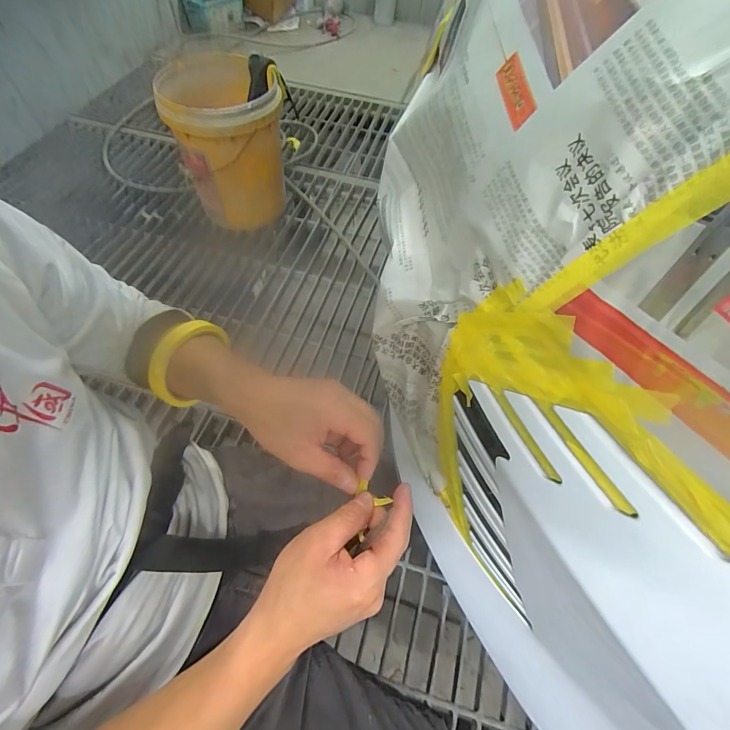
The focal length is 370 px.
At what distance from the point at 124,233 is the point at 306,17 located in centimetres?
160.6

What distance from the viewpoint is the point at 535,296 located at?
199mm

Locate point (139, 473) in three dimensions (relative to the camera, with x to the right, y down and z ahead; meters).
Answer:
(-0.216, 0.104, 0.355)

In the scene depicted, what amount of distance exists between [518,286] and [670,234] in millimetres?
70

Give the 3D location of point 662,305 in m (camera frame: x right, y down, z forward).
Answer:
(0.119, -0.024, 0.148)

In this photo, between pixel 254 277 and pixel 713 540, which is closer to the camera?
pixel 713 540

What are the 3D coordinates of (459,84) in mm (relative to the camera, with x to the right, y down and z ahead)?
(62, -182, 241)

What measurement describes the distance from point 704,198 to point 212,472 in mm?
483

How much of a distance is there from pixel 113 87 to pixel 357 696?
2.06 meters

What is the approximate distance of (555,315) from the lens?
0.19m

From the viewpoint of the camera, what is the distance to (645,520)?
6.66 inches

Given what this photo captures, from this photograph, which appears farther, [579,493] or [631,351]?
[579,493]

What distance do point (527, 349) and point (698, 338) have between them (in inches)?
3.13

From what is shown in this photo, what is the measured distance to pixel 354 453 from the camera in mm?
339

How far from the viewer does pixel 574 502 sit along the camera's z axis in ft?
0.64

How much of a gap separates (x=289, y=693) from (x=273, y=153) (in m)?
1.10

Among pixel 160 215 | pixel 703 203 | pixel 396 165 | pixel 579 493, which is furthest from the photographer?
pixel 160 215

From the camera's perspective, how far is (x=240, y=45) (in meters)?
1.70

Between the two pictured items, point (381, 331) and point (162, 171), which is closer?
point (381, 331)

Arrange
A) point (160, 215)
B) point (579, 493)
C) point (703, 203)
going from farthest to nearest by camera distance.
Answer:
1. point (160, 215)
2. point (579, 493)
3. point (703, 203)

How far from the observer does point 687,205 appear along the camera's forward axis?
13.8cm

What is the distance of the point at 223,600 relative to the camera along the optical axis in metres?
0.43

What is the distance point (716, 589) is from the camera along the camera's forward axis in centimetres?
15.1
